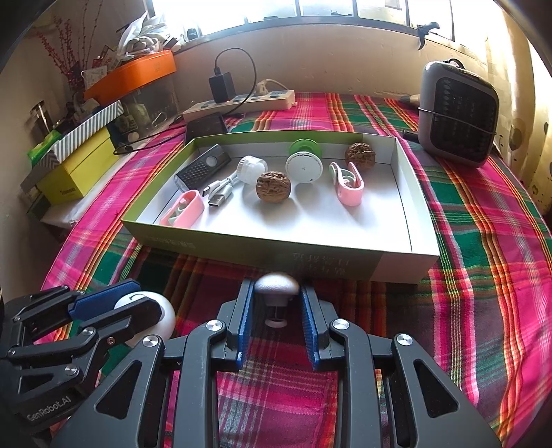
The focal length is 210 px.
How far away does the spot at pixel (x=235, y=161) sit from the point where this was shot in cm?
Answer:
approx. 24.5 cm
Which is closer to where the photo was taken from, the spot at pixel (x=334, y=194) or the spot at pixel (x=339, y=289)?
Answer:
the spot at pixel (x=339, y=289)
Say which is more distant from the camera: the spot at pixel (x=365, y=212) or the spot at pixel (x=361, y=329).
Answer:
the spot at pixel (x=365, y=212)
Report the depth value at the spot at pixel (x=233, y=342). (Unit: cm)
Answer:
approx. 7.2 cm
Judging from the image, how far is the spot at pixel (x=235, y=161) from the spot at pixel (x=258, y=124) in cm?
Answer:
approx. 12.3 cm
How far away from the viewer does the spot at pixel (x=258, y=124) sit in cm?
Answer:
approx. 32.1 cm
